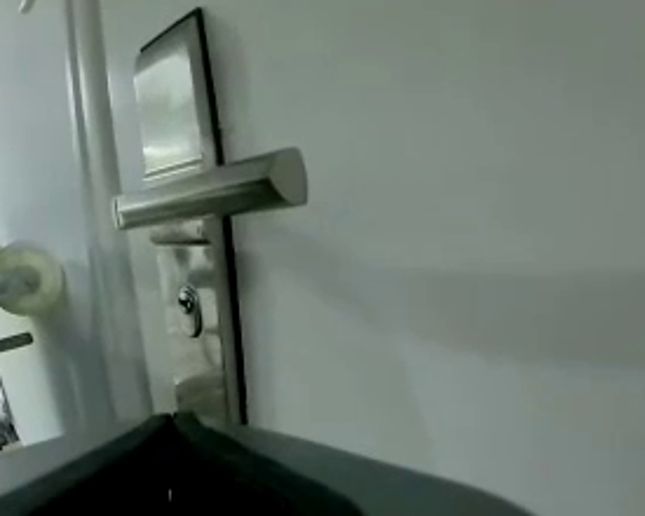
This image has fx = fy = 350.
Comparing the point at 352,226 with the point at 48,268, the object at greater depth is the point at 48,268.
The depth of the point at 118,45 is 236 mm.
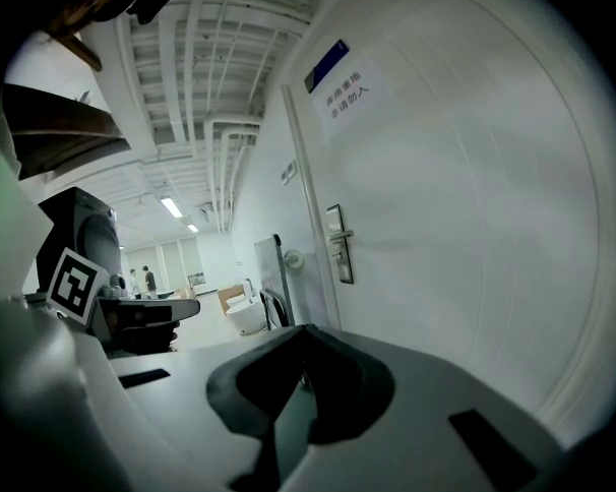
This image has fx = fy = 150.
Comparing the point at 221,237 with the point at 397,249, the object at greater depth is the point at 221,237.
The depth of the point at 180,229 is 3884 mm.
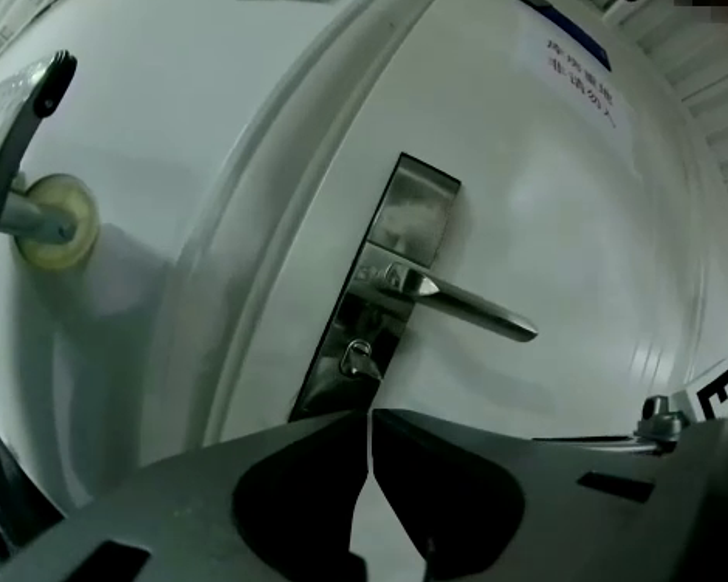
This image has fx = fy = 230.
The depth of the point at 257,257 is 211 mm.
